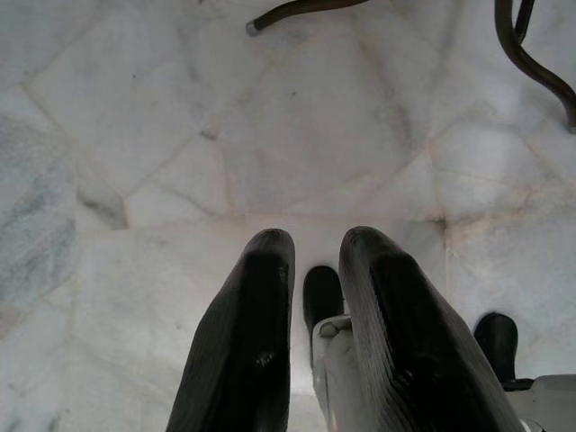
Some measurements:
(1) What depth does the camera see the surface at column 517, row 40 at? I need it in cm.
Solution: roughly 52.9 cm
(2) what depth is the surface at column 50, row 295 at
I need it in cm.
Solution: roughly 68.1 cm
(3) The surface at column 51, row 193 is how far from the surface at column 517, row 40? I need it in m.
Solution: roughly 0.836 m
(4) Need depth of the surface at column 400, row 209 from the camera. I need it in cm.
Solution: roughly 66.7 cm
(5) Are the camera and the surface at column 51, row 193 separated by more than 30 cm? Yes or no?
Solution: yes
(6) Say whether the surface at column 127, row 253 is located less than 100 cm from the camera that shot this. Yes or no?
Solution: yes
